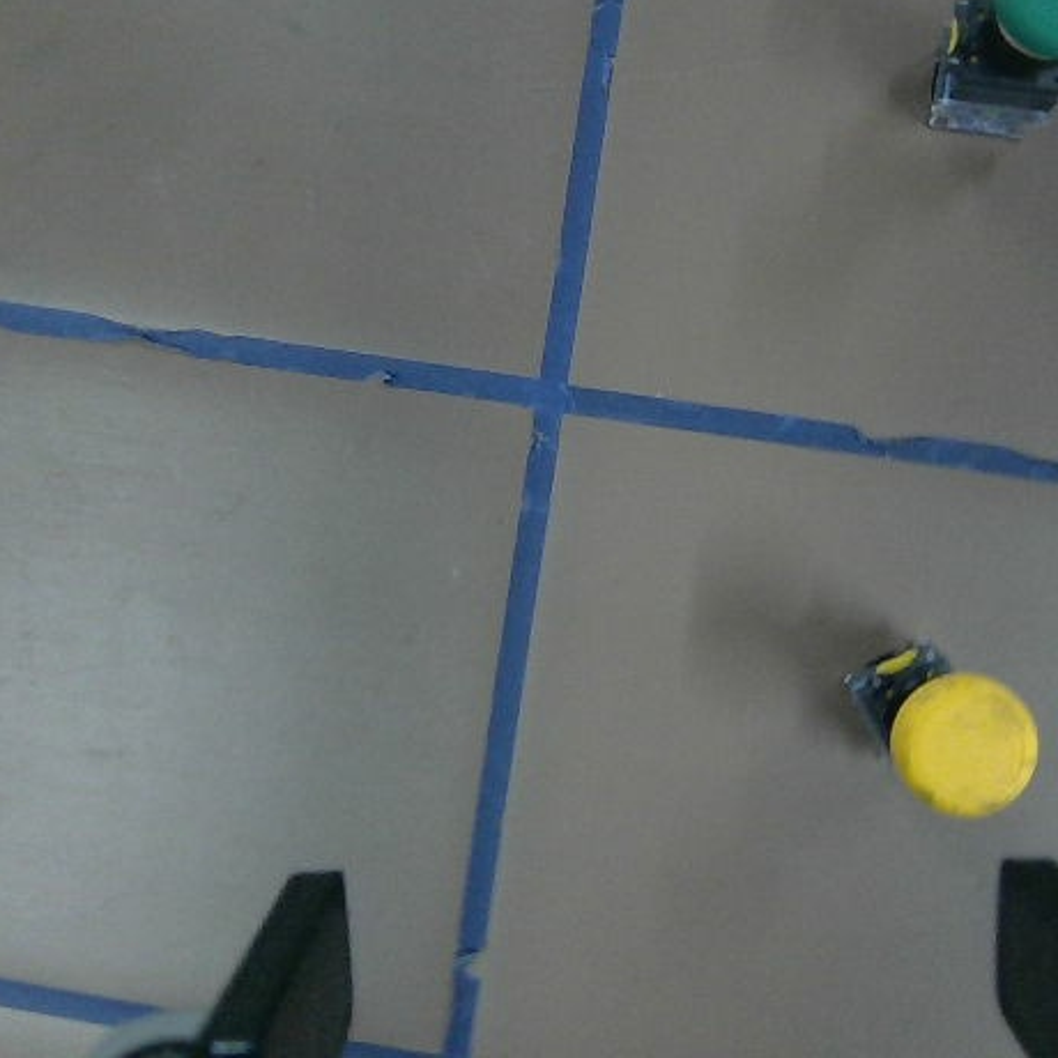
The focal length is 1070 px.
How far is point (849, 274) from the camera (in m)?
0.364
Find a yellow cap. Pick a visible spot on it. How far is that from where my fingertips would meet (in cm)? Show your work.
Where the fingertips would meet: pixel (665, 891), depth: about 16.0 cm
Yellow cap: pixel (962, 741), depth: about 29.0 cm
Forward = object depth - fingertip depth = 29.0 - 16.0 = 13.0 cm
Right of the fingertips: about 9.0 cm
Down from the fingertips: about 0.6 cm
Total distance = sqrt(forward^2 + right^2 + down^2) = sqrt(13.0^2 + 9.0^2 + 0.6^2) = 15.8 cm
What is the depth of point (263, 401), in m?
0.376
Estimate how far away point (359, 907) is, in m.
0.376
